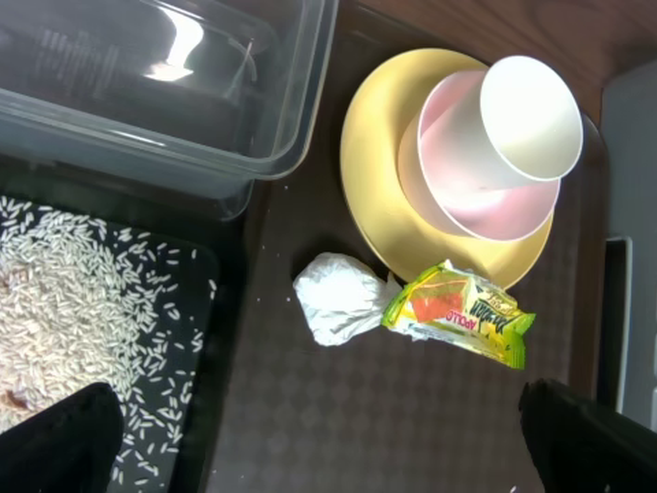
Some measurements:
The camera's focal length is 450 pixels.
camera distance difference the point at (598, 307) vs the point at (101, 19): 11.0 cm
viewer distance to the point at (39, 280): 23.1 cm
the point at (478, 421) depth value: 32.6 cm
range to the point at (431, 23): 36.0 cm
depth order the point at (15, 352) vs the point at (414, 311) - farther: The point at (414, 311)
Euclidean distance the point at (15, 352) to the point at (431, 23): 36.5 cm
d(the point at (598, 307), the point at (478, 421)): 14.4 cm
